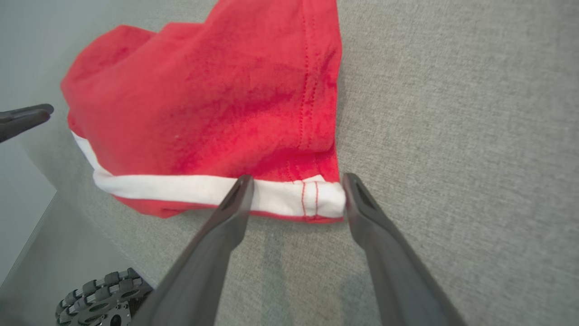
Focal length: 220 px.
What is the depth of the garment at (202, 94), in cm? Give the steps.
Real span ≈ 8.6 cm
Opposite edges: (202, 22), (202, 207)
Span in pixels = 207 - 22 = 185 px
Depth = focal length × real span / span in pixels = 220 × 8.6 / 185 = 10.2 cm
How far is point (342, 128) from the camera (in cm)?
13.1
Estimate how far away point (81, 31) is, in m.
0.353
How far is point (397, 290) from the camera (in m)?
0.060
